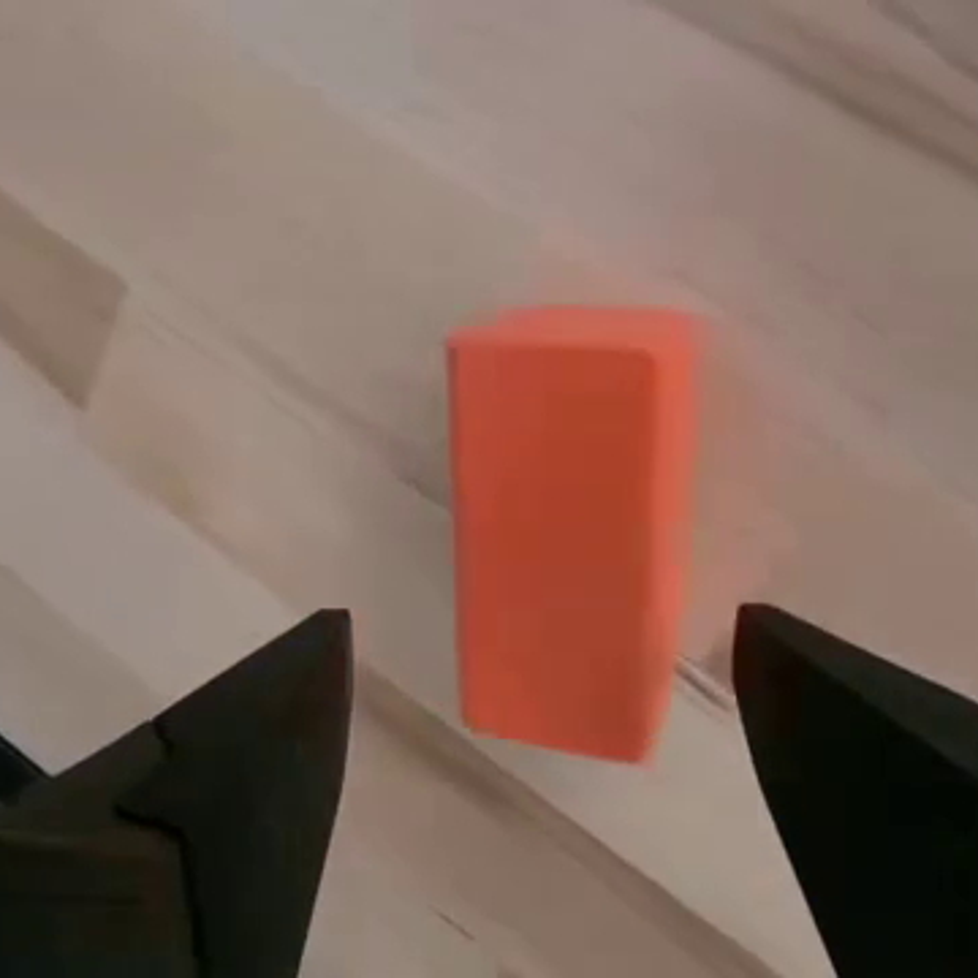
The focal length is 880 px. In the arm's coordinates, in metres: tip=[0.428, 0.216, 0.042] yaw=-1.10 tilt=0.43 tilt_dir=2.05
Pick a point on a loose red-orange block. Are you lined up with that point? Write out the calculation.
Loose red-orange block: pixel (566, 517)
Where the gripper would land: (587, 599)
Offset right in the image ≈ -0.003 m
Offset up in the image ≈ 0.012 m
Image right, in the arm's axes = (cos(yaw), sin(yaw)) = (cos(-1.10), sin(-1.10)) = (0.454, -0.891)
Image up, in the arm's axes = (-sin(yaw), cos(yaw)) = (0.891, 0.454)
Move = offset right × image right + offset up × image up = -0.003 × (0.454, -0.891) + 0.012 × (0.891, 0.454) = (0.009, 0.008) m
Target = tip + move = (0.428, 0.216) + (0.009, 0.008) = (0.437, 0.224) m
Distance to move = √(0.009² + 0.008²) = 0.012 m
Lined up (within 0.02 m)? 0.012 < 0.02, so yes
